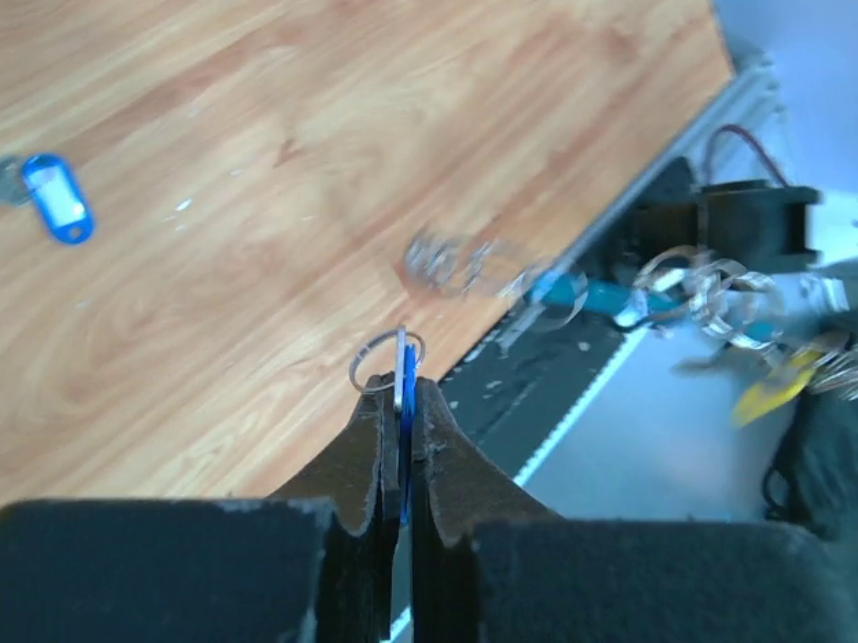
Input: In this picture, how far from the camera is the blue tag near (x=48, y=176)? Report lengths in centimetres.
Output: 30.7 cm, roughly.
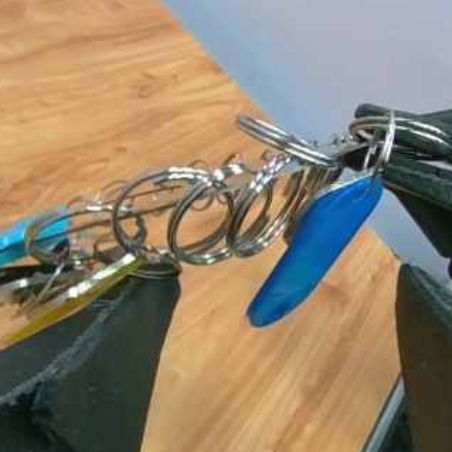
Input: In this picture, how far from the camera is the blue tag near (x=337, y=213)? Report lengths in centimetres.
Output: 13.2 cm, roughly.
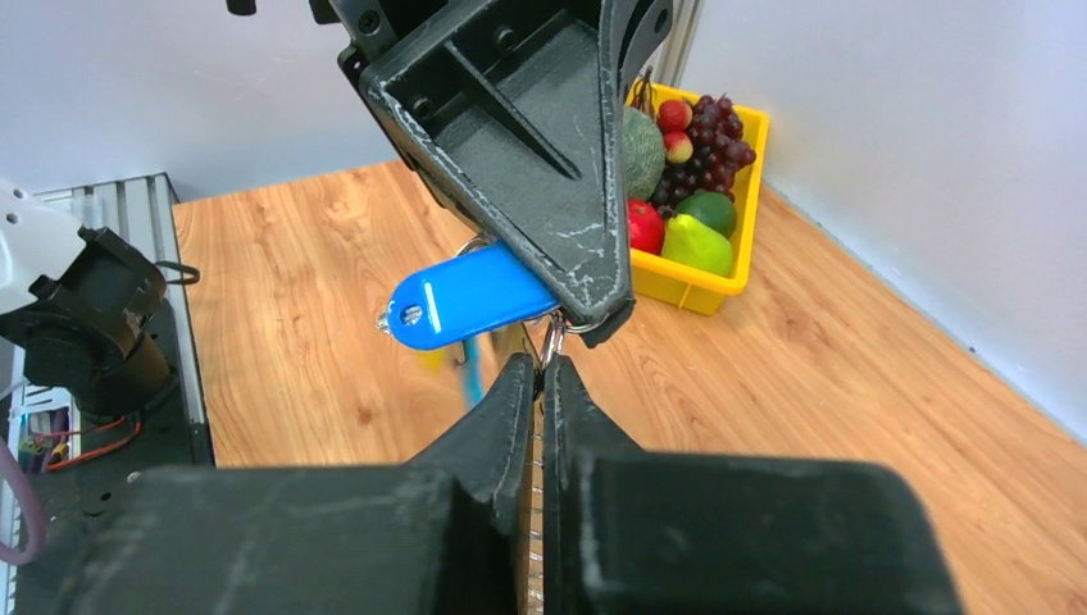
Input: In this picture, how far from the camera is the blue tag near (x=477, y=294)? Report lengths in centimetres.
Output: 13.3 cm, roughly.
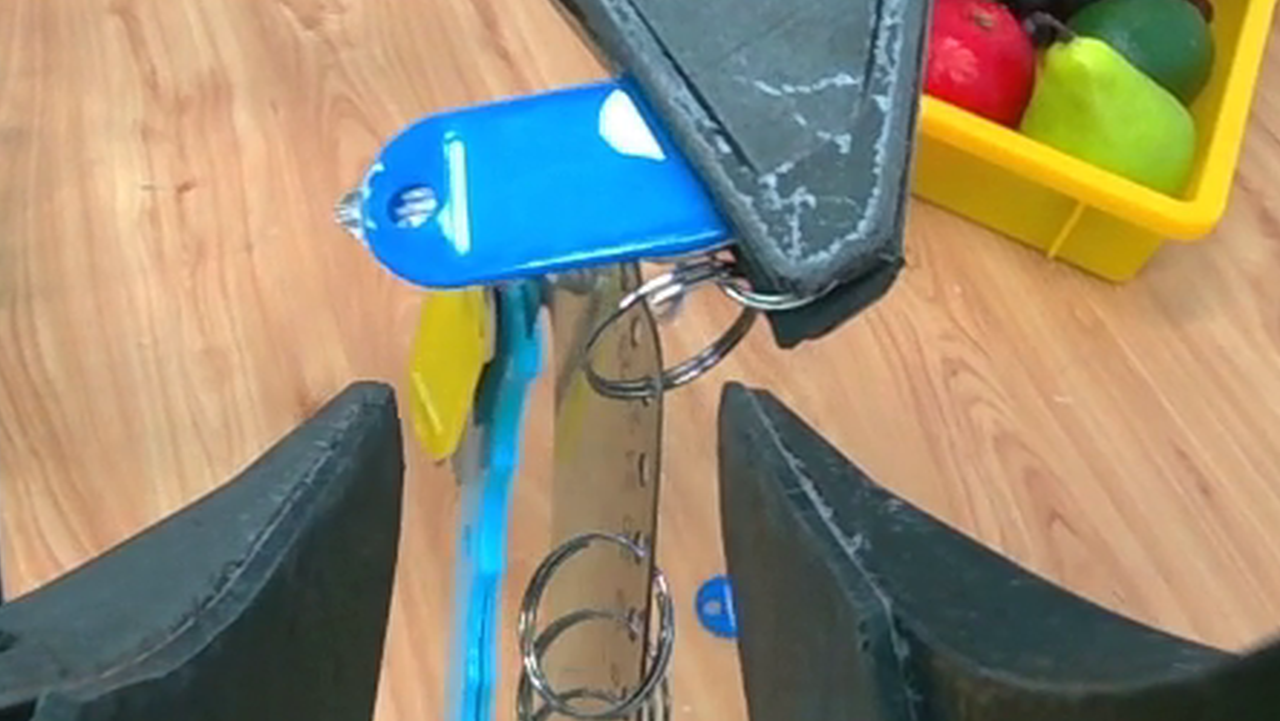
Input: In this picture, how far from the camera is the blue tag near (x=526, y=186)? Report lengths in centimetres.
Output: 13.7 cm, roughly.
